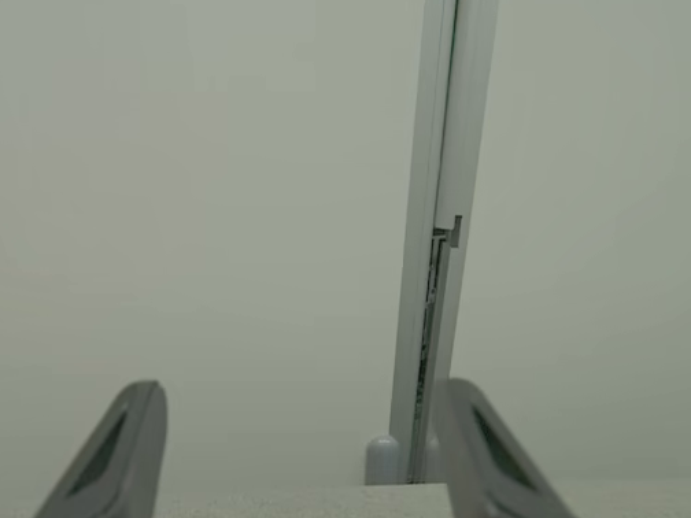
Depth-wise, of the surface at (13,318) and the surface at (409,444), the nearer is the surface at (13,318).
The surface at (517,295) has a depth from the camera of 78cm.
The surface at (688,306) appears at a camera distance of 81cm.
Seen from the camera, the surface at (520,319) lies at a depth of 78cm.
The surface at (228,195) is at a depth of 70cm.
